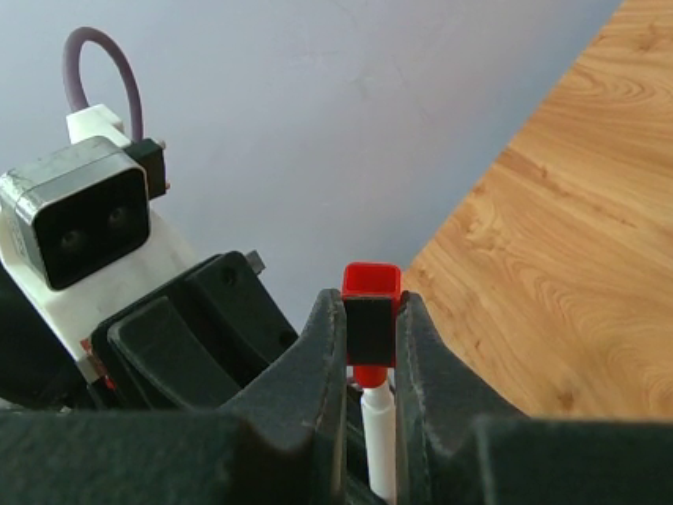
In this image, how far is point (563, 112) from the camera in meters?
0.661

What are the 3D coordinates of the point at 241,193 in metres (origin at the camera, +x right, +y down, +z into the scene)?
(-0.115, -0.073, 0.763)

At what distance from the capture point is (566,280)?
510 millimetres

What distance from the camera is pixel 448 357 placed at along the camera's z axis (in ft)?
0.334

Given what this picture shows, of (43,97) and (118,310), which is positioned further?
(43,97)

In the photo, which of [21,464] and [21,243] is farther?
[21,243]

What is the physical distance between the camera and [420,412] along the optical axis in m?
0.079

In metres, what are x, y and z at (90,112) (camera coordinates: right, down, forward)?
(-0.096, -0.055, 0.244)

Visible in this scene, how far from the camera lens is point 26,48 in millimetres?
666

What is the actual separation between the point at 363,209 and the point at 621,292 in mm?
398

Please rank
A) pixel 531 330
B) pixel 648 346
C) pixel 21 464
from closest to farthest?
pixel 21 464
pixel 648 346
pixel 531 330

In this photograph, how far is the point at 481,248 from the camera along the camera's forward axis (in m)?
0.647

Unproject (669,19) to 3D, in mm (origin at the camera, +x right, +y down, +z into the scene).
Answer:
(341, -238, 592)

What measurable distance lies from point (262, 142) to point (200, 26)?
0.486 feet

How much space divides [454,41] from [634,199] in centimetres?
33.8

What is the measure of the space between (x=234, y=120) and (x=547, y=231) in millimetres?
384

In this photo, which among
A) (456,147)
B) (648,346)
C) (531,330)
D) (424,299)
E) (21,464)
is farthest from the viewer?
(456,147)

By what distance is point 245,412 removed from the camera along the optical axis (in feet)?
0.263

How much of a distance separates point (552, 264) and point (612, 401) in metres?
0.160

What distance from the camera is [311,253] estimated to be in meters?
0.806

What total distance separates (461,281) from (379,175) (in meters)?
0.202

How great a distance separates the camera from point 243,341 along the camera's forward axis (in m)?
0.224
